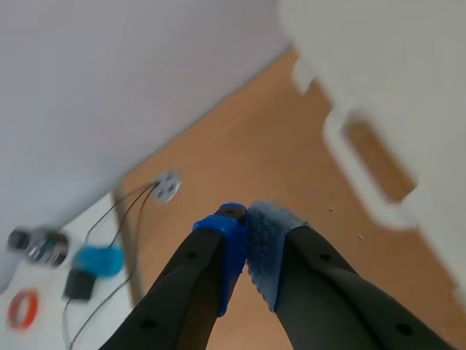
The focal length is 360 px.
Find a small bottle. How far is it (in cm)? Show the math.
Pixel: (43, 246)
Endpoints: (35, 262), (41, 227)
Apparent size = sqrt((41 - 35)^2 + (262 - 227)^2) = 36 px
Physical size ≈ 6.0 cm
Distance = focal length * physical size / apparent size = 360 * 6.0 / 36 = 60.0 cm
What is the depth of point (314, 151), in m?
0.60
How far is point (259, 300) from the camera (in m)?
0.56
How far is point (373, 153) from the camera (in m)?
0.44
